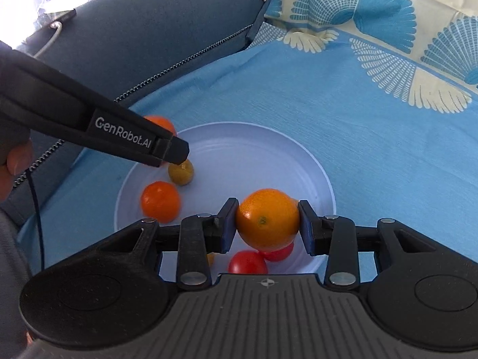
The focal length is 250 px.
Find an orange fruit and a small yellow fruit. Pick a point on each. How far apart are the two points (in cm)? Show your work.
Orange fruit: pixel (268, 215), depth ≈ 11.4 cm
Small yellow fruit: pixel (181, 174), depth ≈ 23.0 cm
Gap across the image ≈ 8.2 cm
Depth gap = 23.0 - 11.4 = 11.6 cm
Straight-line distance = √(gap across the image² + depth gap²) = √(8.2² + 11.6²) = 14.2 cm
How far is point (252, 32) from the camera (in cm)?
49.0
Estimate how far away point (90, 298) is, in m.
0.041
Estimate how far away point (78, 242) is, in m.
0.191
